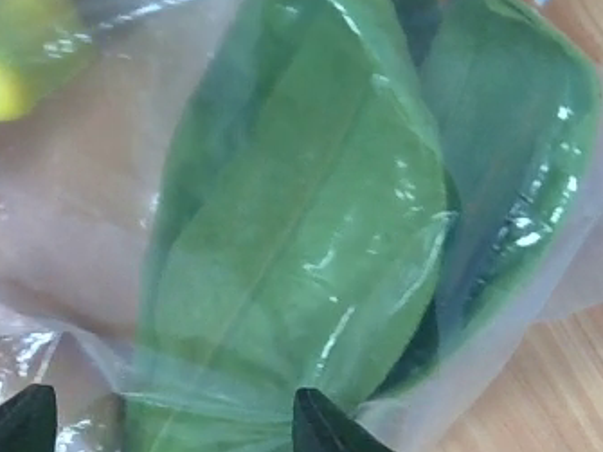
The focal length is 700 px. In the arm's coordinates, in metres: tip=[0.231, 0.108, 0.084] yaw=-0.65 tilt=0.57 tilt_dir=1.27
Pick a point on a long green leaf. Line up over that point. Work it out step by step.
Long green leaf: pixel (315, 193)
Where the gripper would land: (204, 348)
Error right in the image ≈ 0.026 m
Error up in the image ≈ 0.041 m
Image right, in the arm's axes = (cos(yaw), sin(yaw)) = (cos(-0.65), sin(-0.65)) = (0.796, -0.605)
Image up, in the arm's axes = (-sin(yaw), cos(yaw)) = (0.605, 0.796)
Move = error right × image right + error up × image up = 0.026 × (0.796, -0.605) + 0.041 × (0.605, 0.796) = (0.046, 0.017) m
New position = tip + move = (0.231, 0.108) + (0.046, 0.017) = (0.277, 0.125) m
Distance to move = √(0.046² + 0.017²) = 0.049 m
Lined up before moving (within 0.02 m)? 0.049 ≥ 0.02, so no
